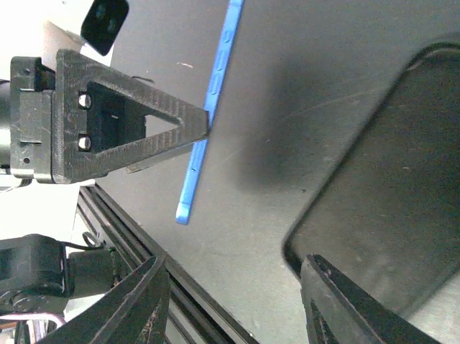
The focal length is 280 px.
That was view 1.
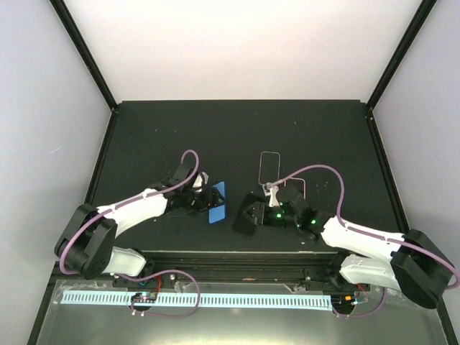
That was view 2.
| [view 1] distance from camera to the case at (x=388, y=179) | 6.0 inches |
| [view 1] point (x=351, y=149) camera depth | 6.7 inches |
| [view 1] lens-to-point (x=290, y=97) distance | 8.3 inches |
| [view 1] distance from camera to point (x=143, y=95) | 5.7 inches |
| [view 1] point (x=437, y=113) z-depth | 5.4 inches |
